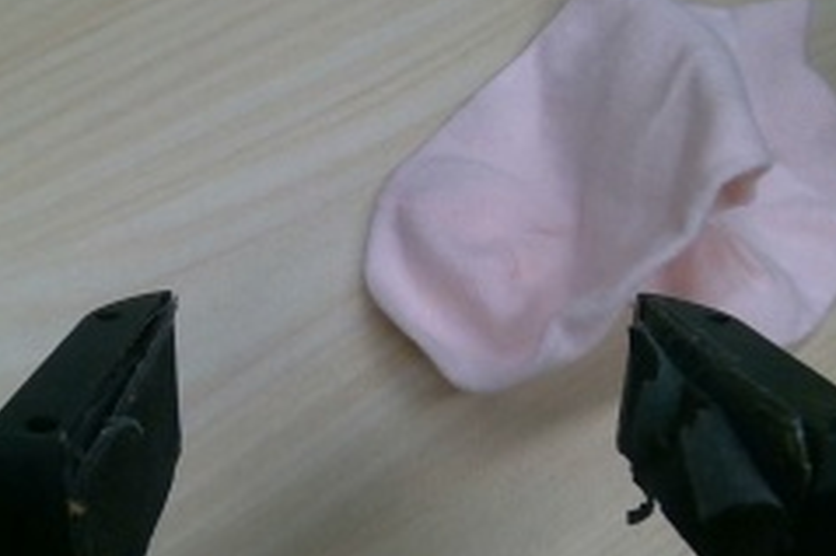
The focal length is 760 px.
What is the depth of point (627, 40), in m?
0.185
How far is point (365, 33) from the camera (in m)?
0.193
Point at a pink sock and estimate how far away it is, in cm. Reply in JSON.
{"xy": [652, 166], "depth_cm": 16.7}
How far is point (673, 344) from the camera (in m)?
0.091
